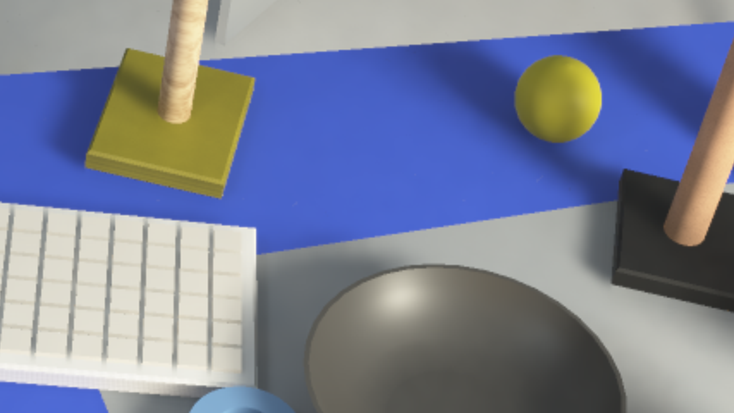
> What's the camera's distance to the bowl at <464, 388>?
1192 millimeters
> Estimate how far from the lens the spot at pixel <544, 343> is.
1206 millimeters
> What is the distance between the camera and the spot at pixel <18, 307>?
1160 millimeters
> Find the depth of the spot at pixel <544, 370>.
1200 millimeters
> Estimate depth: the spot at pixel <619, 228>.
1306 millimeters
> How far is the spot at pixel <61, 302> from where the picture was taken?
1168 millimeters
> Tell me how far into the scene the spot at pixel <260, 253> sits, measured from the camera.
1251 millimeters
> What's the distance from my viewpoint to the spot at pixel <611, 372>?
1174 millimeters
